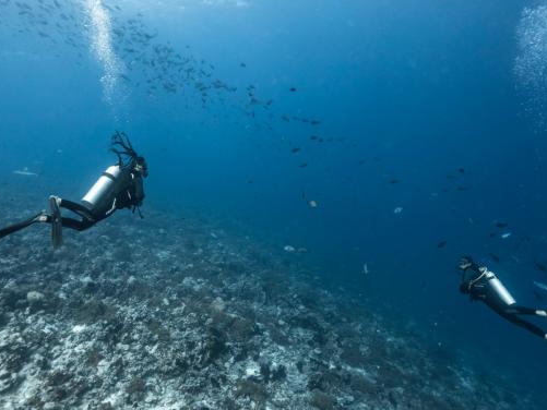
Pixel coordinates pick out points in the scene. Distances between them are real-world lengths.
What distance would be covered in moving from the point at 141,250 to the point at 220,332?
751 centimetres

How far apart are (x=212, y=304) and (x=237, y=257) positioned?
22.2 feet

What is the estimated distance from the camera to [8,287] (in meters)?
9.58

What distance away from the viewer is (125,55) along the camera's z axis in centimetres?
5542

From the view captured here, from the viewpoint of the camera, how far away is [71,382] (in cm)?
682

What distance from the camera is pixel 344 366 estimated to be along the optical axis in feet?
32.2

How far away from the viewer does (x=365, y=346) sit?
1161 centimetres

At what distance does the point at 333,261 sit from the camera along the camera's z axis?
2639 centimetres

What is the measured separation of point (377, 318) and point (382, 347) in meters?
3.25

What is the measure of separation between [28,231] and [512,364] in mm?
27264

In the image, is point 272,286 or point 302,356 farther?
point 272,286

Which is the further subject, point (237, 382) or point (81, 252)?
point (81, 252)

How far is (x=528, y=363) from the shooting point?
20.7 metres

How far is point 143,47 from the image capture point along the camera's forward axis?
173 feet

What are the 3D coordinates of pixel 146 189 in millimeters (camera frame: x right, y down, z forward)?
(-18957, -2486, 46262)

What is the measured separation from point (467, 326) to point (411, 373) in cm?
1710

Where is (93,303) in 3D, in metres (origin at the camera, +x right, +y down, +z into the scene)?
(-5.41, 2.93, 9.53)

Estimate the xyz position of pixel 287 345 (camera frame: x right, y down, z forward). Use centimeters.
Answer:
(43, 435, 1007)

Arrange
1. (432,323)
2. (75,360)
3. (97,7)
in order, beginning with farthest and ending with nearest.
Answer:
(97,7) → (432,323) → (75,360)

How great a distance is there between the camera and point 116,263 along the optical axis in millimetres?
12892

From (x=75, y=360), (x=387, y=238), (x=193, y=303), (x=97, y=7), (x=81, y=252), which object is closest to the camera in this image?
(x=75, y=360)

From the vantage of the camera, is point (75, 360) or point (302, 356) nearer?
point (75, 360)

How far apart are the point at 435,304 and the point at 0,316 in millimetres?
26976
